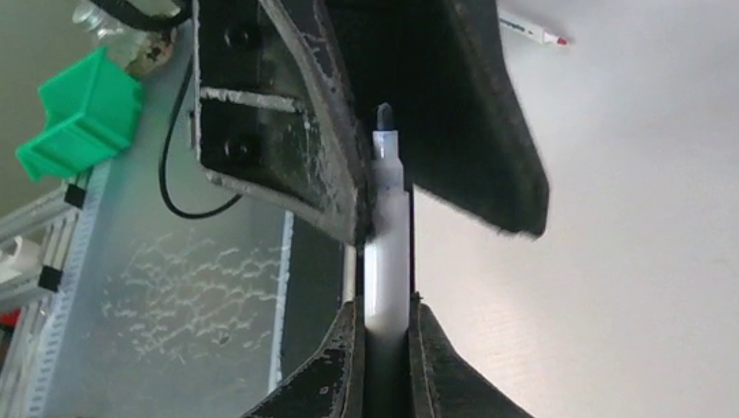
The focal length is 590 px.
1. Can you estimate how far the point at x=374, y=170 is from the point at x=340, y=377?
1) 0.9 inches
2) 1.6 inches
2
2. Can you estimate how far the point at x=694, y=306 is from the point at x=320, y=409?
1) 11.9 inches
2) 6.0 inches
1
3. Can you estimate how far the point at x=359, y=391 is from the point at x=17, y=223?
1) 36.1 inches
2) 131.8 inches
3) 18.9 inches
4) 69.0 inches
1
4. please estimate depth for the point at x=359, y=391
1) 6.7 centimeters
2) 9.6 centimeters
2
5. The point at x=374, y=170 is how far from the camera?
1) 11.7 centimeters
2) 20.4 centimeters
1
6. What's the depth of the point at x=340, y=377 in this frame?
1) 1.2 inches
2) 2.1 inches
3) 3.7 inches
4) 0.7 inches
3
